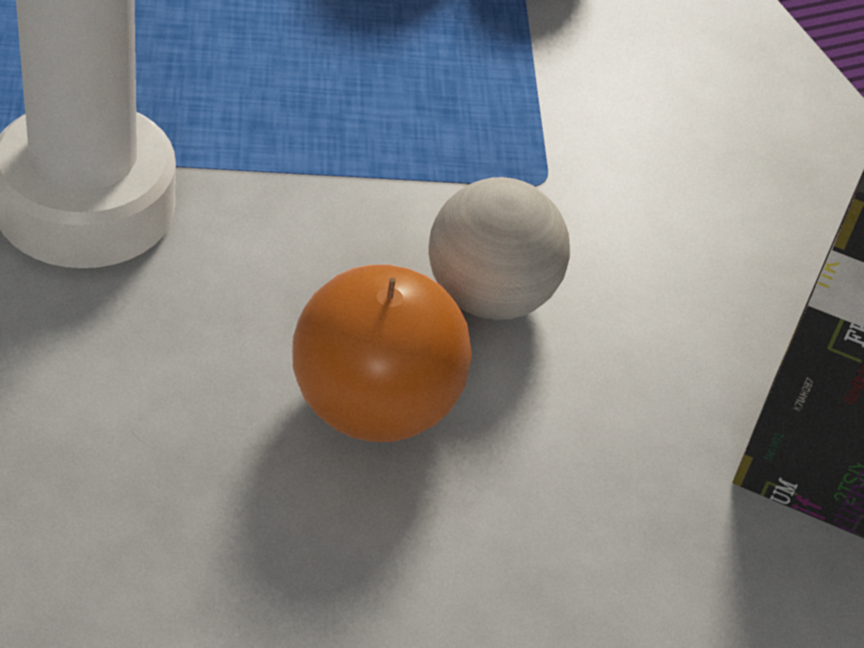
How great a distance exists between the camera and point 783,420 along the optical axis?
66.5 cm

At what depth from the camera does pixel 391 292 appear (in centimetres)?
65.5

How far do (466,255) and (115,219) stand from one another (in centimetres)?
15.4

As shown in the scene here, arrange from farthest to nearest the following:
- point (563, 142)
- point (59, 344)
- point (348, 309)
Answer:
point (563, 142), point (59, 344), point (348, 309)

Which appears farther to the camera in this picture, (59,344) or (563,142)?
(563,142)

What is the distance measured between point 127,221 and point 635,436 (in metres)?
0.241

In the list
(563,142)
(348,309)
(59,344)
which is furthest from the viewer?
(563,142)

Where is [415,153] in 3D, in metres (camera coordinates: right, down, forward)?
(-0.008, -0.084, 0.818)

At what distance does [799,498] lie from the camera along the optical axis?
27.23 inches

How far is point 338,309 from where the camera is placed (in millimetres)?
657

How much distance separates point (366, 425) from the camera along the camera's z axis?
661 mm

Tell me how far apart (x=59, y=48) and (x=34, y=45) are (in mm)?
12

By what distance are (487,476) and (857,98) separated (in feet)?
1.120

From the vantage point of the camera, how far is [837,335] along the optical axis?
24.54 inches

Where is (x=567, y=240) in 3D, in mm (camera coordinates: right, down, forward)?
(59, -37, 725)

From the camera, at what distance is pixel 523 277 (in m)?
0.709

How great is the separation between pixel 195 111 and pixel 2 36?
0.111 metres

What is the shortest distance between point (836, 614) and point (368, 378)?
0.211 metres

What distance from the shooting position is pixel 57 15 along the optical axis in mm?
653

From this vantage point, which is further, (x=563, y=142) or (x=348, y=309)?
(x=563, y=142)

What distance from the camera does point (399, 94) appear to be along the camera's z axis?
0.846 meters

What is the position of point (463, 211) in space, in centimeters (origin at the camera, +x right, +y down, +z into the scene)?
(1.4, -4.9, 71.4)
